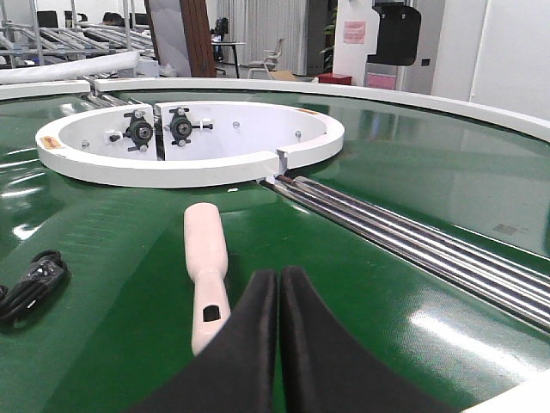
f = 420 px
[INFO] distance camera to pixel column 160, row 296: 41.8 centimeters.
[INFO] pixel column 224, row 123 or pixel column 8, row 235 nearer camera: Pixel column 8, row 235.
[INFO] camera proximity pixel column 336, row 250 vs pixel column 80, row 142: Pixel column 336, row 250.
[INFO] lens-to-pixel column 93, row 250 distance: 49.6 centimeters.
